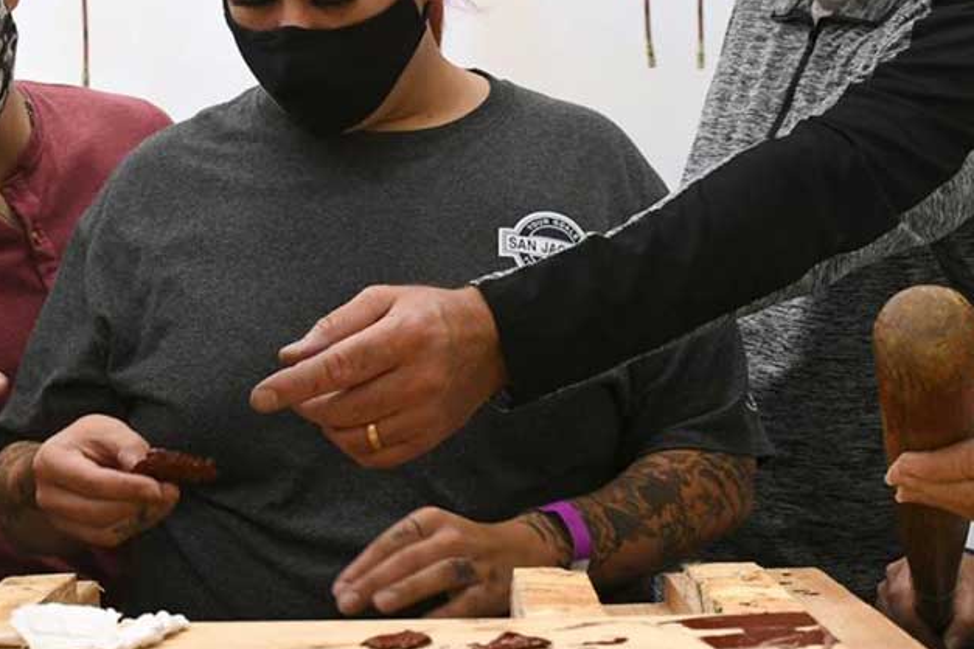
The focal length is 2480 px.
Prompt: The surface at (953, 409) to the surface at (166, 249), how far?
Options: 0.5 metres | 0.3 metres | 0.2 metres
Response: 0.5 metres

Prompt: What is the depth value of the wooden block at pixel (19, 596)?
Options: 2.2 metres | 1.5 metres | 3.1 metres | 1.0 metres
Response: 1.5 metres

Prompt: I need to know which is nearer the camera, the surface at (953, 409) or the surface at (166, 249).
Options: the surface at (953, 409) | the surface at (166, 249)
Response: the surface at (953, 409)

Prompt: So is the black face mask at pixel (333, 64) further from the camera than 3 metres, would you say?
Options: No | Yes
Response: No

